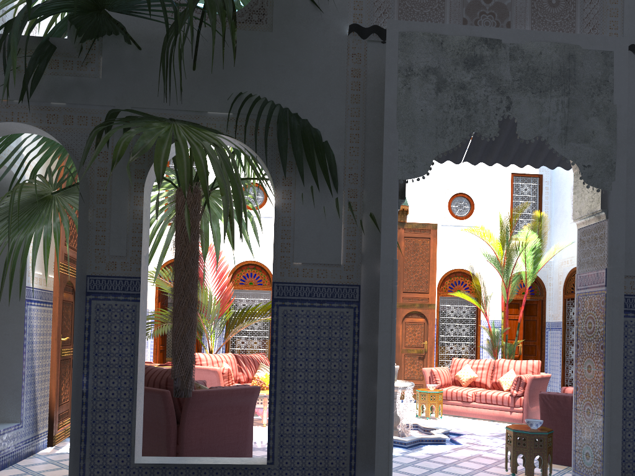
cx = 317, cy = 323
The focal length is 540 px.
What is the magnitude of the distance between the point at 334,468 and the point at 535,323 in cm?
589

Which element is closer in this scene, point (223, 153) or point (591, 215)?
point (223, 153)

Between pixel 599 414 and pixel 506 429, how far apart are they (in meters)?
1.01

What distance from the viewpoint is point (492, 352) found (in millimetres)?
7162

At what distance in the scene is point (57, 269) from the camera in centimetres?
396

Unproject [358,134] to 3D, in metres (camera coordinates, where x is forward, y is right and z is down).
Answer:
(2.94, 0.22, -1.02)

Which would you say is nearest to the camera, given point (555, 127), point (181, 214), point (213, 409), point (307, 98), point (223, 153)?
point (223, 153)

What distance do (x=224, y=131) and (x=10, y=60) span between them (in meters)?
0.99

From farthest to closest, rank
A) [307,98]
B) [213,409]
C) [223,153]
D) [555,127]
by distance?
[213,409]
[307,98]
[555,127]
[223,153]

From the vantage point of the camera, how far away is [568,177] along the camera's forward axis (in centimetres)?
744

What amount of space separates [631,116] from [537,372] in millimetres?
3705

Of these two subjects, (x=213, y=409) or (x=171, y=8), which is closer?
(x=171, y=8)

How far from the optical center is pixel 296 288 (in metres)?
2.90

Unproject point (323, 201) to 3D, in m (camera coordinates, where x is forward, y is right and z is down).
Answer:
(2.91, 0.03, -0.66)

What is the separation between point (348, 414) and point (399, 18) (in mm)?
2170

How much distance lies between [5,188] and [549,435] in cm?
398

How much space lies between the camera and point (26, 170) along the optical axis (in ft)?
12.0

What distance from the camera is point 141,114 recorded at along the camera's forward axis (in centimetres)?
267

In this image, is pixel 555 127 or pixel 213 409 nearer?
pixel 555 127

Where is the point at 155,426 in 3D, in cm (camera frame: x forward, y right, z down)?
(351, -104, 66)

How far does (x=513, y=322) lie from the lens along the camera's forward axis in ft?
25.6

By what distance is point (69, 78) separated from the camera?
282 centimetres

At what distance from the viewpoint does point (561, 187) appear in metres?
7.63
